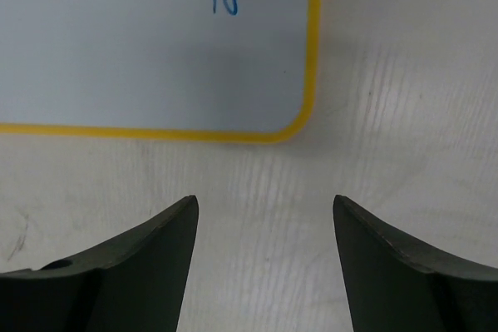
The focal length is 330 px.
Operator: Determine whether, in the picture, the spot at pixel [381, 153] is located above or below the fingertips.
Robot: In the picture, the spot at pixel [381, 153] is above the fingertips.
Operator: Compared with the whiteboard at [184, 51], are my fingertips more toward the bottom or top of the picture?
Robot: The fingertips are closer to the bottom edge than the whiteboard at [184, 51].
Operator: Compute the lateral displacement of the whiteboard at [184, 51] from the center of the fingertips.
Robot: Looks like 4.3 centimeters to the left.
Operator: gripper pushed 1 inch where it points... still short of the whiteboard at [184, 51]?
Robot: Yes.
